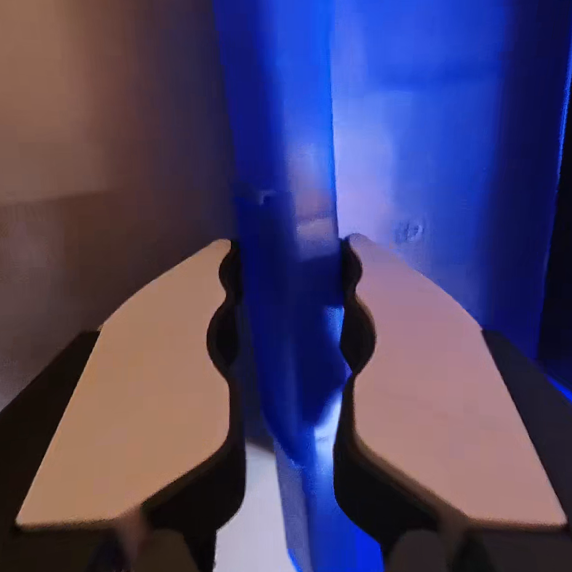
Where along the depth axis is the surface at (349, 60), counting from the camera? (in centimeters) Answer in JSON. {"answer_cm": 15.1}
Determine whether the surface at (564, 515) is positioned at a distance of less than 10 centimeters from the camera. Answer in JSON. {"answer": true}
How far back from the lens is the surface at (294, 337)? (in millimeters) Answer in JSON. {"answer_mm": 120}
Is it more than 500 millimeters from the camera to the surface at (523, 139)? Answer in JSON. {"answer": false}
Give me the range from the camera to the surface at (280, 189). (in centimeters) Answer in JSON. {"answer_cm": 10.5}
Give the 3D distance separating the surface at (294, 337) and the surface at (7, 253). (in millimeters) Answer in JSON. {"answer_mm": 83}
